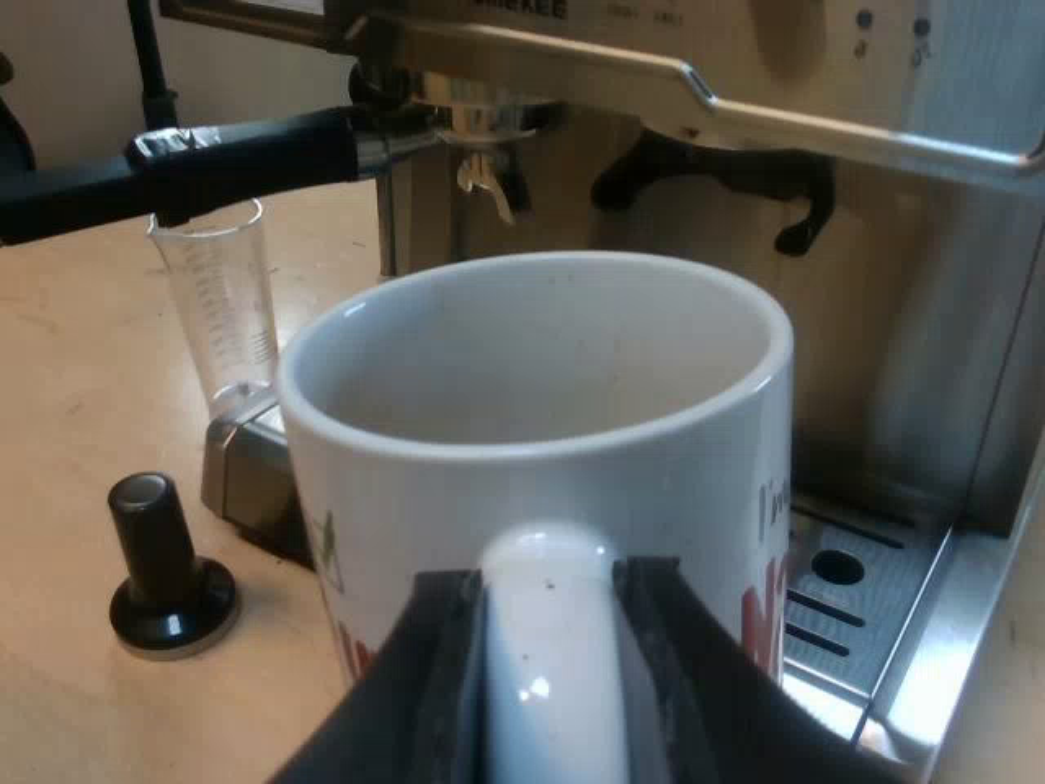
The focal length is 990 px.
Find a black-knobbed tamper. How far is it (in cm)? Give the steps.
Pixel: (162, 562)
Edge pixels: (172, 478), (175, 655)
Size in pixels = sqrt((175 - 172)^2 + (655 - 478)^2) = 177 px
Actual size: about 7.3 cm
Distance from the camera = focal length * actual size / size in pixels = 990 * 7.3 / 177 = 40.8 cm
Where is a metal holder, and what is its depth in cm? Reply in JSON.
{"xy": [474, 123], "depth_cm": 35.0}
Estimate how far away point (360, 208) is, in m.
0.78
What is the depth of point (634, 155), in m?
0.35
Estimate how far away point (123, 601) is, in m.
0.41
